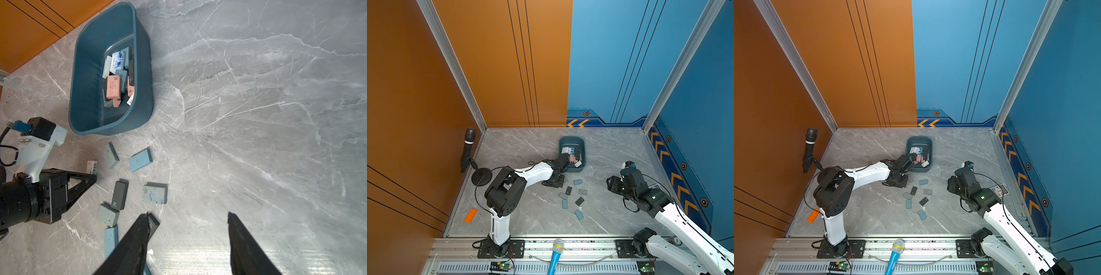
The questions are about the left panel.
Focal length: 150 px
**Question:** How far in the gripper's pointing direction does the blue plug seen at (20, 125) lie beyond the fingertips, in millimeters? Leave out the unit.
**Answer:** 149

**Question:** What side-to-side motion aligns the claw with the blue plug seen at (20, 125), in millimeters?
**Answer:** left by 253

